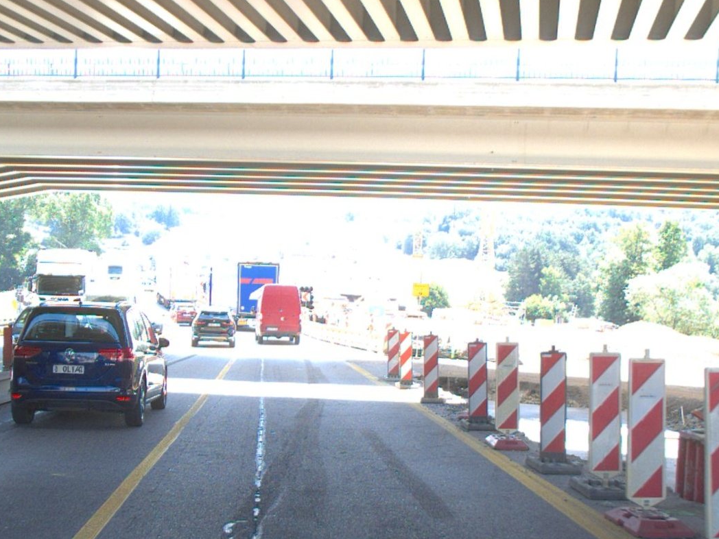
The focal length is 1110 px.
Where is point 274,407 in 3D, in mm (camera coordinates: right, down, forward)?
(-1432, 2228, 18660)

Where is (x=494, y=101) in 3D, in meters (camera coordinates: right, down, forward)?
(3.43, -4.08, 28.65)

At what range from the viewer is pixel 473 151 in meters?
30.2

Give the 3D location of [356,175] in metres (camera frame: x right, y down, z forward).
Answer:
(-0.11, -2.78, 34.71)

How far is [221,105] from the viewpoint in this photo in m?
29.9

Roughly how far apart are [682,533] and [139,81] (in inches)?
963

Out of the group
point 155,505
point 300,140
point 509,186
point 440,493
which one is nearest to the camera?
point 155,505

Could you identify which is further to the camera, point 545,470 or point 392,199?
point 392,199

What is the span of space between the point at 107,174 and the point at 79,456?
985 inches

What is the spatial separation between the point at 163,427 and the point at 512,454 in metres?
4.93

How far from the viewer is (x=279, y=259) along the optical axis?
67.1m

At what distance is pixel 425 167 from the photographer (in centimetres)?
3253

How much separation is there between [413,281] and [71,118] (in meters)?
14.0

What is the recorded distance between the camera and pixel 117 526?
8005 millimetres

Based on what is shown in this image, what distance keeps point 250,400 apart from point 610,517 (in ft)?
38.6

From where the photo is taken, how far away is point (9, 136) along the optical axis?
106 ft

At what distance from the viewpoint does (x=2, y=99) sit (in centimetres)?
3080

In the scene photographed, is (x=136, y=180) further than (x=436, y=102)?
Yes

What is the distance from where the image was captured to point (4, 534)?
7639 mm

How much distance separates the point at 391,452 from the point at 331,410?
562cm

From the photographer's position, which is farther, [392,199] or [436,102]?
[392,199]

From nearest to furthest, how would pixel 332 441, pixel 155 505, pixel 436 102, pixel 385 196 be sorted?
pixel 155 505 < pixel 332 441 < pixel 436 102 < pixel 385 196

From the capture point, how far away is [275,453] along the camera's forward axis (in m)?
12.6
